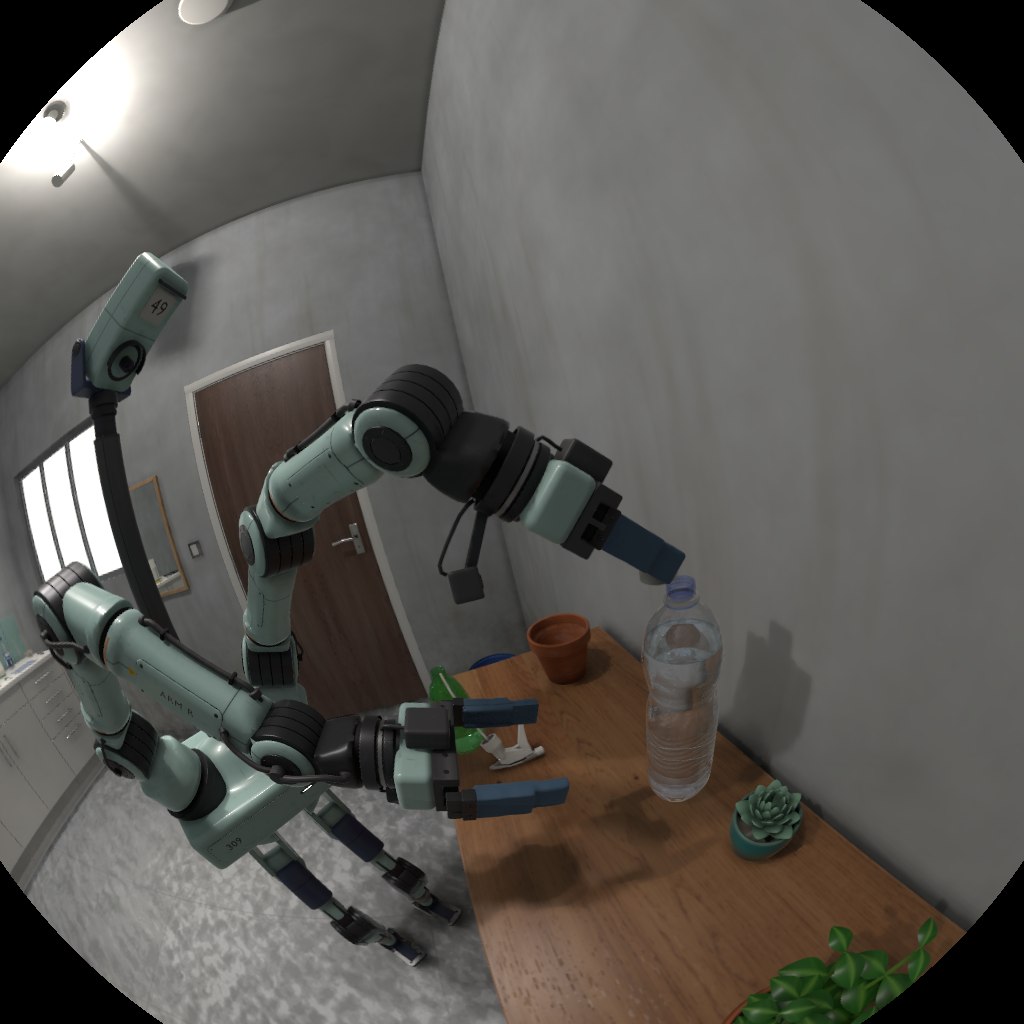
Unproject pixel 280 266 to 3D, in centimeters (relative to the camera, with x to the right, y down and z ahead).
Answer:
(-121.0, -128.3, 138.9)

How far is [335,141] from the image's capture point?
1.01 meters

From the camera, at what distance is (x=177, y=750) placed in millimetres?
354

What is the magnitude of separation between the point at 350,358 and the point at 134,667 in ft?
5.61

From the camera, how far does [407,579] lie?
5.929 ft

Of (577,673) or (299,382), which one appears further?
(299,382)

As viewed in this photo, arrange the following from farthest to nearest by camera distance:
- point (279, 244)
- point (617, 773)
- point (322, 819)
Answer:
point (279, 244) → point (322, 819) → point (617, 773)

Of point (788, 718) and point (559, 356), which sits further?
point (559, 356)

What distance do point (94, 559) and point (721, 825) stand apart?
10.365ft

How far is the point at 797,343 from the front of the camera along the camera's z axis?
234 mm

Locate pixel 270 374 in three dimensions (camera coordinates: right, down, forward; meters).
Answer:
(-1.199, -0.682, 1.498)

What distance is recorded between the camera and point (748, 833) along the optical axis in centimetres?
23.7

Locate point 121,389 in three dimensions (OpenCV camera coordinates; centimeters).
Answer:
(-64.5, -20.2, 34.8)

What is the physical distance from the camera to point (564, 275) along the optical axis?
1.900 ft

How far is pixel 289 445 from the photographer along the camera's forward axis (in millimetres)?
1581

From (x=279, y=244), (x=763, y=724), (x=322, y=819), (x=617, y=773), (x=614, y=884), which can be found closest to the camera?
(x=614, y=884)

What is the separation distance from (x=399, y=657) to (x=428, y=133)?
2728 millimetres

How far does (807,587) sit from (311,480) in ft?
1.60

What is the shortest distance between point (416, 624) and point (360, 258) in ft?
6.37

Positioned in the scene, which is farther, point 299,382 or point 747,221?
point 299,382

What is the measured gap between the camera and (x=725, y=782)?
35.5cm

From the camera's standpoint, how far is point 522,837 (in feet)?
1.19

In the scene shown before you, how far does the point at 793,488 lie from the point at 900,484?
0.386 ft
